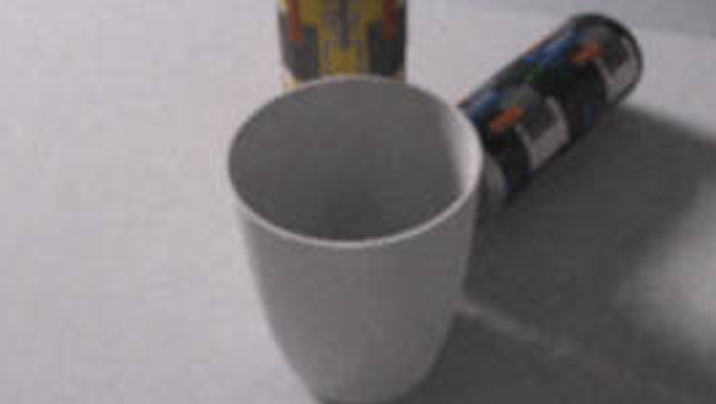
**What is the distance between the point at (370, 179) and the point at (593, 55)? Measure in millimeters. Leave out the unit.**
144

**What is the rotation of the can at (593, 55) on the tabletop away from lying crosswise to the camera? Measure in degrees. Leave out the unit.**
47

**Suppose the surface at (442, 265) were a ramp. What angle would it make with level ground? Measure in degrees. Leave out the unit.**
88

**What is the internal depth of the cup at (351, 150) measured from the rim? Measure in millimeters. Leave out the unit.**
99

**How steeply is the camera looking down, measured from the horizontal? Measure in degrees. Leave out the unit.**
45

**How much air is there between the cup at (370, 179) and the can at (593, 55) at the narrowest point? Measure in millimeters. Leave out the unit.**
38

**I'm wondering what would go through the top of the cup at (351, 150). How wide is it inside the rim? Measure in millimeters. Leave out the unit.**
81

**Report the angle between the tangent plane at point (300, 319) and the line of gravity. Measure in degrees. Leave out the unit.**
3

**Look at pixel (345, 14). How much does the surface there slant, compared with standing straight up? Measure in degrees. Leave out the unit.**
0

